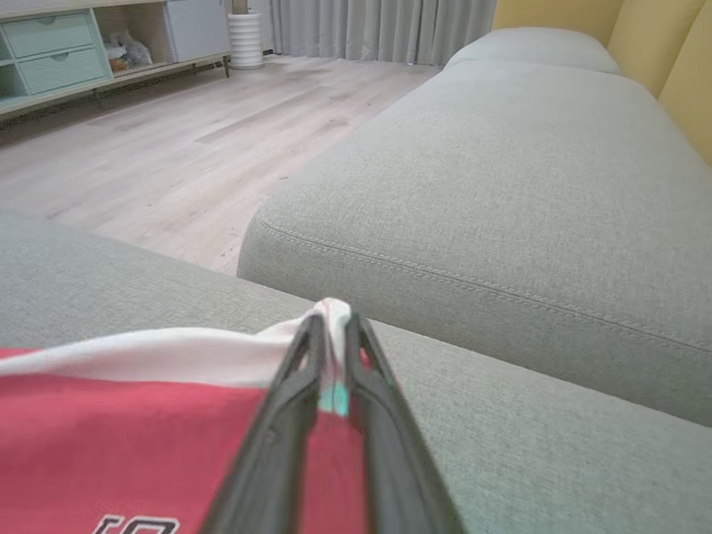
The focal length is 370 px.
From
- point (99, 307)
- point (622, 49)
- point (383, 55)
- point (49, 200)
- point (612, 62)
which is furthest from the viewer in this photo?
point (383, 55)

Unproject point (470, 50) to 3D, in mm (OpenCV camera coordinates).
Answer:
(430, -816, 1466)

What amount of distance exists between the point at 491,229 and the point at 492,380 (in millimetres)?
193

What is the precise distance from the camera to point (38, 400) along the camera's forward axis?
0.134 metres

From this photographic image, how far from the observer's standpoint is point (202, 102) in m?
2.150

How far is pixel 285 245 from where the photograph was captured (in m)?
0.396

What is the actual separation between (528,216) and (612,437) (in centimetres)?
24.0

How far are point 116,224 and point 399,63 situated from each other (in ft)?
9.494

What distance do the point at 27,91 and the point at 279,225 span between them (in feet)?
6.535

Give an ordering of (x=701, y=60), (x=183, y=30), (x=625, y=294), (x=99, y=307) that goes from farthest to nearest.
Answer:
(x=183, y=30)
(x=701, y=60)
(x=625, y=294)
(x=99, y=307)

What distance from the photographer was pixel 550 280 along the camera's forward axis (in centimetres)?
32.3

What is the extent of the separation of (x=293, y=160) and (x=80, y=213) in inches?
29.88

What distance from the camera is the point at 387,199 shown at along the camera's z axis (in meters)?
0.406

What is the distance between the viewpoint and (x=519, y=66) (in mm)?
1018

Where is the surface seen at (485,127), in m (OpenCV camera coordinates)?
(0.187, -0.202, 0.561)

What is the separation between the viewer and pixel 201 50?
242.0 cm

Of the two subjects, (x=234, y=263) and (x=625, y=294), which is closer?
(x=625, y=294)

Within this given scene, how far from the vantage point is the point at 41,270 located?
0.848ft

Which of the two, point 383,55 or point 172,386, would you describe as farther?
point 383,55

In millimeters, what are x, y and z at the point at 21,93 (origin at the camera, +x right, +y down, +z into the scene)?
(-1532, -807, 1582)

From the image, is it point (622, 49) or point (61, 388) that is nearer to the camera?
point (61, 388)

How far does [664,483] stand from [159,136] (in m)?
1.992

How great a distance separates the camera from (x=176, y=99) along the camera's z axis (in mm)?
2200
